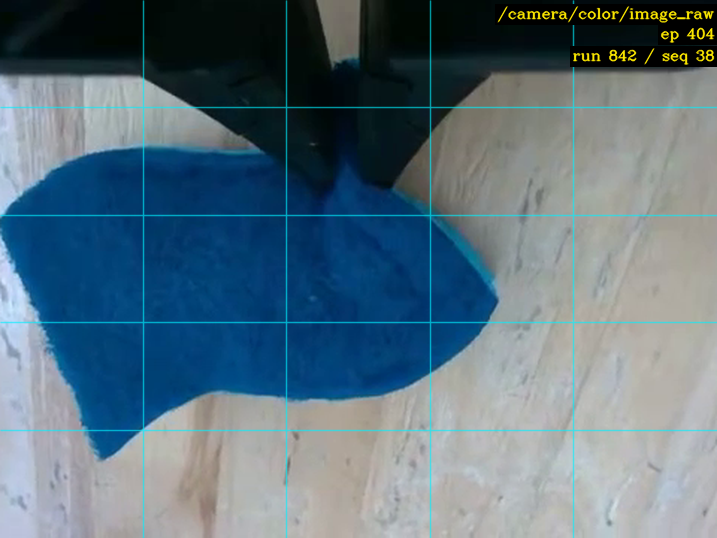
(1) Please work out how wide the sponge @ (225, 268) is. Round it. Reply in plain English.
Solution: Approximately 6 centimeters.
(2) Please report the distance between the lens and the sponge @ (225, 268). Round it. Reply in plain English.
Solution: It's 11 centimeters away.
